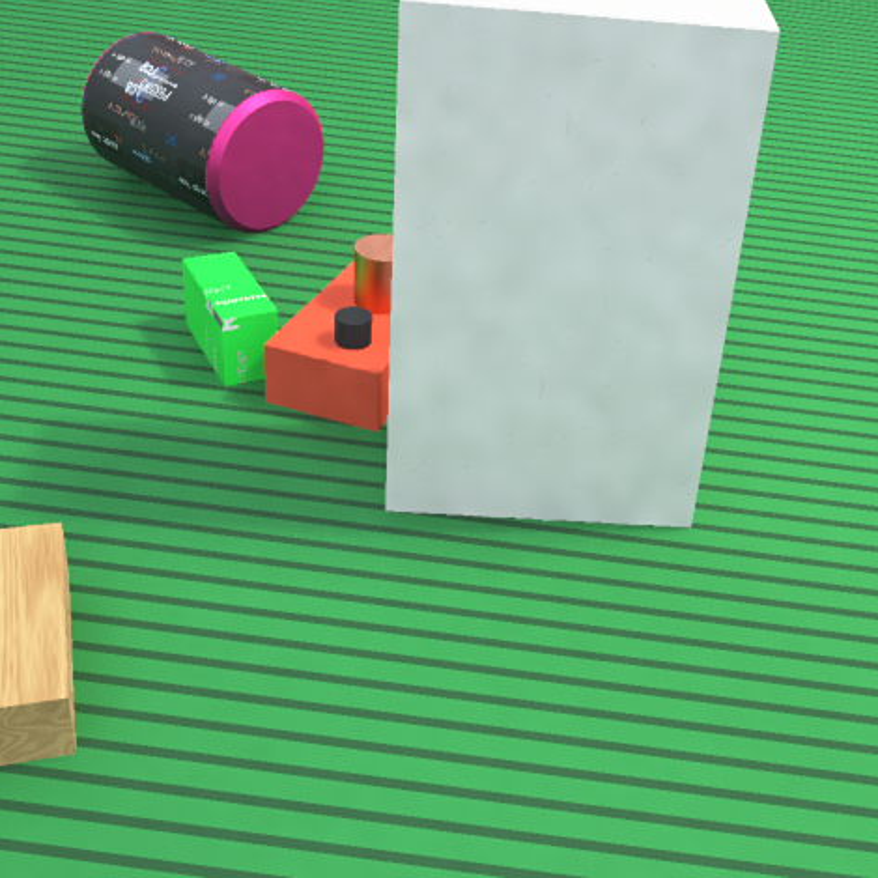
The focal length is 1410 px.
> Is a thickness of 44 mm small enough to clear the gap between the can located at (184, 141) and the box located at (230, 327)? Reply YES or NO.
YES.
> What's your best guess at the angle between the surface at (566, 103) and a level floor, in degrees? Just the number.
90
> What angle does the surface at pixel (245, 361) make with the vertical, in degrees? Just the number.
0
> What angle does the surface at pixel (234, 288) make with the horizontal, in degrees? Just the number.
0
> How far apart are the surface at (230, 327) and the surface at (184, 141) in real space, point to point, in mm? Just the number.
146
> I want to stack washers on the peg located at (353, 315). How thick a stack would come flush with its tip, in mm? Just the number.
12
